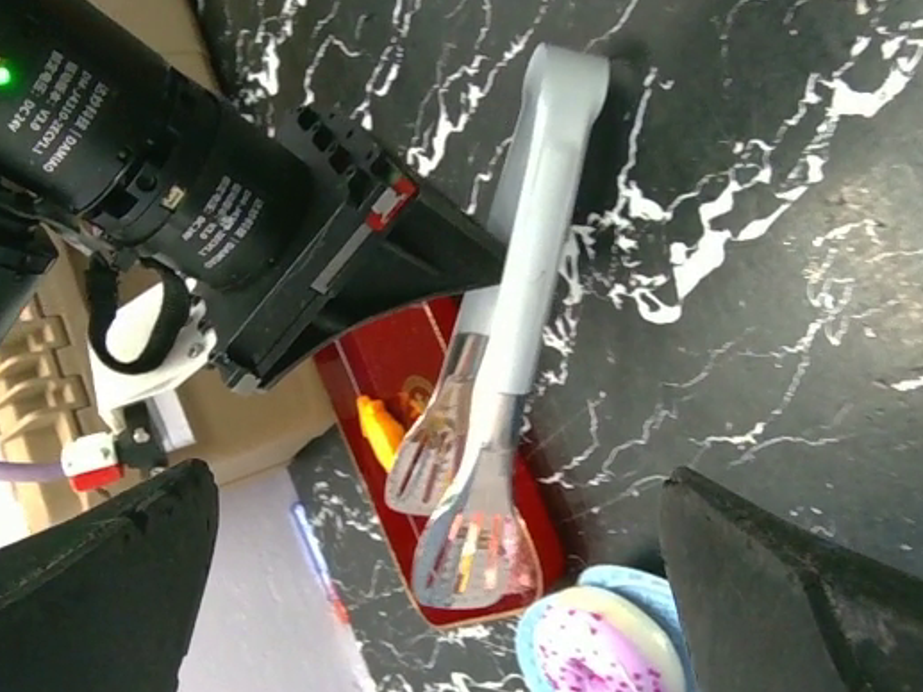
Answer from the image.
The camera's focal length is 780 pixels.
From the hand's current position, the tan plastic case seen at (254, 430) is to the left.
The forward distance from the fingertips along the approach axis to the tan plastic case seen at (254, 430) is 22.3 centimetres.
